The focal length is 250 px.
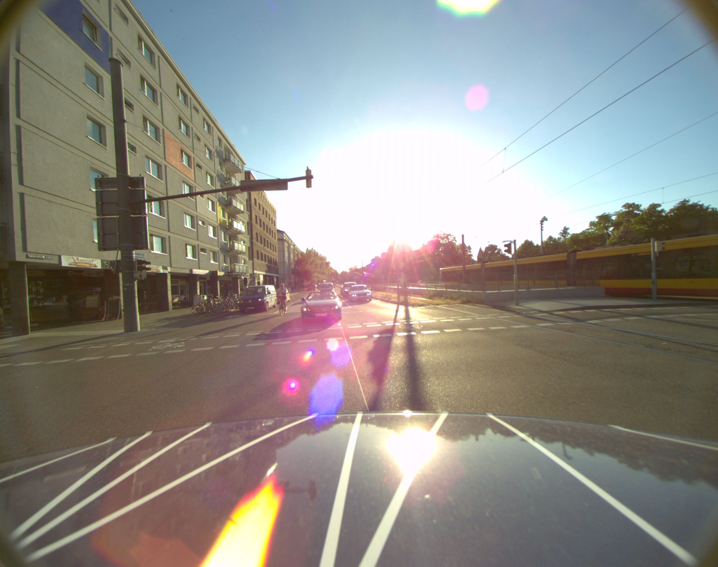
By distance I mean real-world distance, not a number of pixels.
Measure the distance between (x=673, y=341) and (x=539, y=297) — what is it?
10.2 m

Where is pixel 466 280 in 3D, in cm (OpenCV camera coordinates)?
(1346, -73, 3202)

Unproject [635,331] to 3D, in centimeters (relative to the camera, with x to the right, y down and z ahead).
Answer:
(764, 125, 702)

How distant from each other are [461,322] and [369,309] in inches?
272

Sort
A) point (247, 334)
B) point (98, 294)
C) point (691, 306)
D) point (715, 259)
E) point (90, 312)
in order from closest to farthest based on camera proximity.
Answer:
point (247, 334), point (691, 306), point (715, 259), point (90, 312), point (98, 294)

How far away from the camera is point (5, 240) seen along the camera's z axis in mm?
10150

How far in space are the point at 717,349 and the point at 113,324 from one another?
22807mm

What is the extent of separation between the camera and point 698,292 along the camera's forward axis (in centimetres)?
1268

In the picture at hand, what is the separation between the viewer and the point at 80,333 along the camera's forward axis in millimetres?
11348

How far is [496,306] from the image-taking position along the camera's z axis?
13.7 metres

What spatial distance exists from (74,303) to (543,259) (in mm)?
35111

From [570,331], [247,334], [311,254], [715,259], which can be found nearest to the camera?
[570,331]

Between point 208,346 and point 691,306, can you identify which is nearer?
point 208,346

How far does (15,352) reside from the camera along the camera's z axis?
8.57 m

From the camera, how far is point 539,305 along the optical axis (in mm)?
12596

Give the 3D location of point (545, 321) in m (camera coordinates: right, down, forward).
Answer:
(6.85, 1.28, 9.32)

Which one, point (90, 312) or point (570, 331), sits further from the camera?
point (90, 312)

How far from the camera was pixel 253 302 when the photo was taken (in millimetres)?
17559

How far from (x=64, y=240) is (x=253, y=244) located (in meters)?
30.0

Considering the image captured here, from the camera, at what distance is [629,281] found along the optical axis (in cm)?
1555

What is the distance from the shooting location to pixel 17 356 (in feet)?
26.4

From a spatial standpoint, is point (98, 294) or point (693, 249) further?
point (98, 294)

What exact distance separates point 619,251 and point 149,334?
1046 inches
